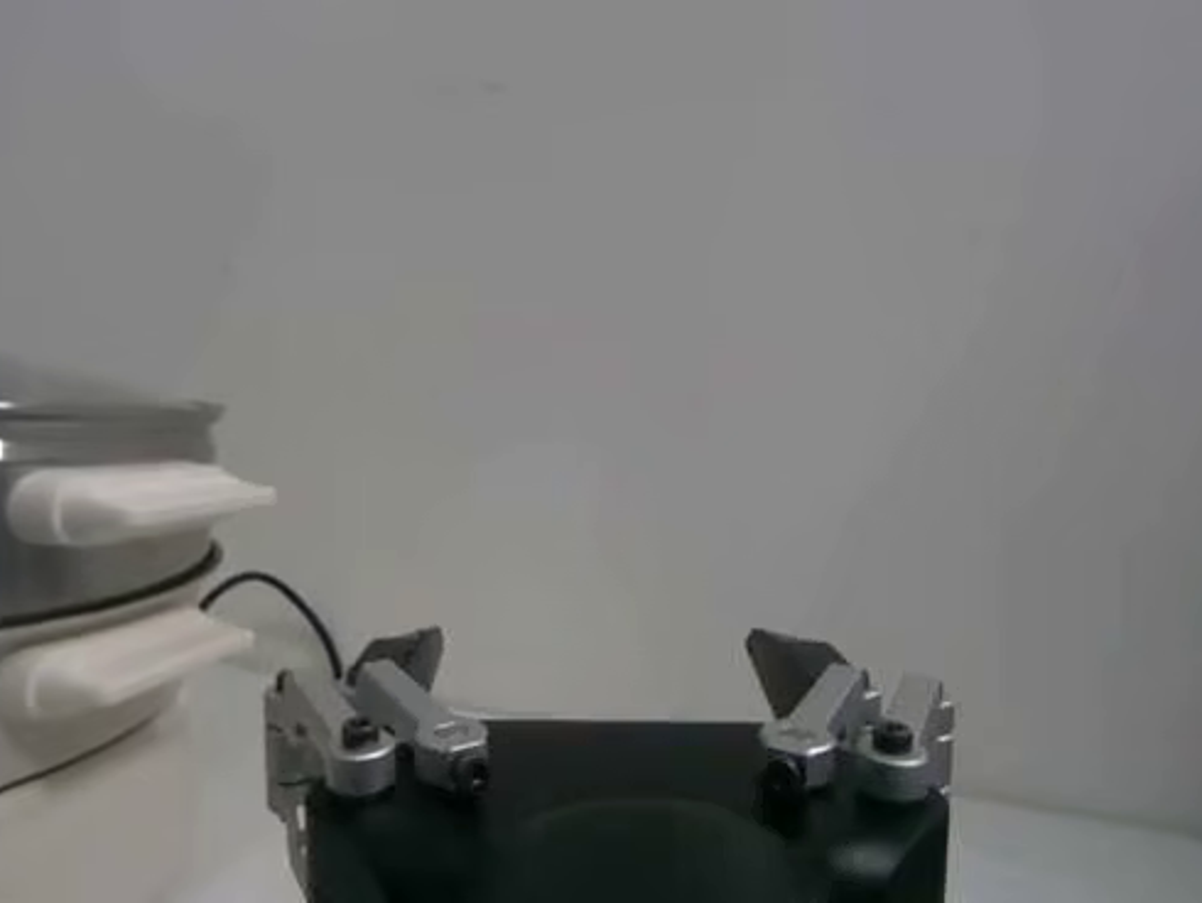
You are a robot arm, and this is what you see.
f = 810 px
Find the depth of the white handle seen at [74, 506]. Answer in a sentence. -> Relative to the camera, the white handle seen at [74, 506] sits at a depth of 9.9 inches.
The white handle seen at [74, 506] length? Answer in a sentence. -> Tip to tip, the white handle seen at [74, 506] measures about 3.5 inches.
